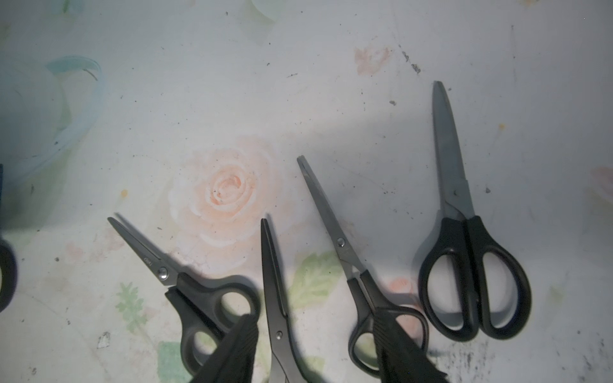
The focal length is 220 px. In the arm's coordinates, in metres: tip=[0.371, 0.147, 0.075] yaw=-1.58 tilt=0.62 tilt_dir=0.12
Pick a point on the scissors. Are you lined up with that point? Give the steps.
Scissors: pixel (465, 241)
Spot straight below the gripper: (317, 285)
Error right in the picture ≈ 0.101 m
Error up in the picture ≈ 0.031 m
Picture right, in the arm's axes = (cos(yaw), sin(yaw)) = (cos(-1.58), sin(-1.58)) = (-0.009, -1.000)
Picture up, in the arm's axes = (-sin(yaw), cos(yaw)) = (1.000, -0.009)
Move = error right × picture right + error up × picture up = 0.101 × (-0.009, -1.000) + 0.031 × (1.000, -0.009) = (0.030, -0.101) m
Target = tip + move = (0.371, 0.147) + (0.030, -0.101) = (0.401, 0.046) m
Length of the move = √(0.030² + (-0.101)²) = 0.105 m
Lined up (within 0.02 m)? 0.105 ≥ 0.02, so no
